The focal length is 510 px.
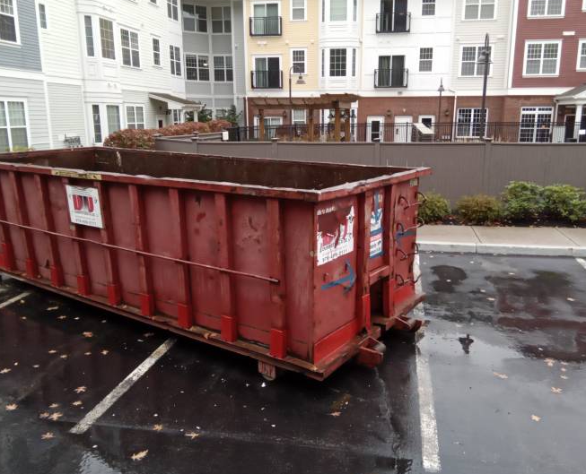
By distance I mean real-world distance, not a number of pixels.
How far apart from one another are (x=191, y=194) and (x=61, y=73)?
20170 mm

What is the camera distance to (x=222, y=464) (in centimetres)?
403

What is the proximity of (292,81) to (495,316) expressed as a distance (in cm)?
3054

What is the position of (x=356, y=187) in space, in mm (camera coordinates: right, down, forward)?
(607, -468, 4848)

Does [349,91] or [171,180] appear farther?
[349,91]

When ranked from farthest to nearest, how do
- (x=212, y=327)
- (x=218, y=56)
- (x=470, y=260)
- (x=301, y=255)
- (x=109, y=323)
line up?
(x=218, y=56), (x=470, y=260), (x=109, y=323), (x=212, y=327), (x=301, y=255)

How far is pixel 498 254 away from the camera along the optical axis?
10017mm

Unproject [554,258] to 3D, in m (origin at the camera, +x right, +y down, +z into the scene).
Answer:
(5.03, 0.42, 9.67)

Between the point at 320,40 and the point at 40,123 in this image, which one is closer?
the point at 40,123

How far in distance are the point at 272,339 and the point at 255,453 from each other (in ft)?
3.70

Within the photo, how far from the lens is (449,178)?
43.1 feet

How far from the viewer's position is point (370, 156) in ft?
44.4

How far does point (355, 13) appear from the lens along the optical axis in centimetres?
3286

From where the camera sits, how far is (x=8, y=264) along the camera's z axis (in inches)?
319

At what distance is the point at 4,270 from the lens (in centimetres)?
818

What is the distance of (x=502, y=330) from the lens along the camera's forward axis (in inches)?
254

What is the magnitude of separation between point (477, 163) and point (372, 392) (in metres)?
9.42

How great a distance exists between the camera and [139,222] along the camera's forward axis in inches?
232

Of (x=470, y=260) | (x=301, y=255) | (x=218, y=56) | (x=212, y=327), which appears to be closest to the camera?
(x=301, y=255)

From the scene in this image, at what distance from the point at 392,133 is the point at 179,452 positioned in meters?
30.2

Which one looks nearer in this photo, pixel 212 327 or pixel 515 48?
pixel 212 327

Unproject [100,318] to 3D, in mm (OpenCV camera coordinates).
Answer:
(-2614, 1109, 7067)

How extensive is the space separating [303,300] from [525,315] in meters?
3.78
